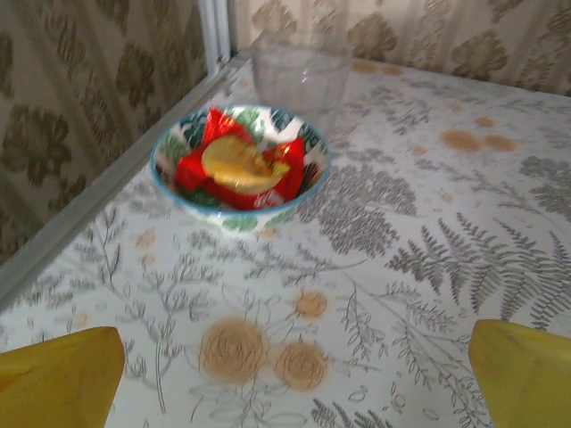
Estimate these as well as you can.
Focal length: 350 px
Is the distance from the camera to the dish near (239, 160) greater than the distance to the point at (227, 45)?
No
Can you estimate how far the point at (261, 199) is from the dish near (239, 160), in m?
0.034 metres
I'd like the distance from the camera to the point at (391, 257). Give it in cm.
25.5 centimetres
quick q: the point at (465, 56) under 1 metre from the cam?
Yes
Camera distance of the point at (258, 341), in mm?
208 millimetres
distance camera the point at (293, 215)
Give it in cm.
28.0 centimetres
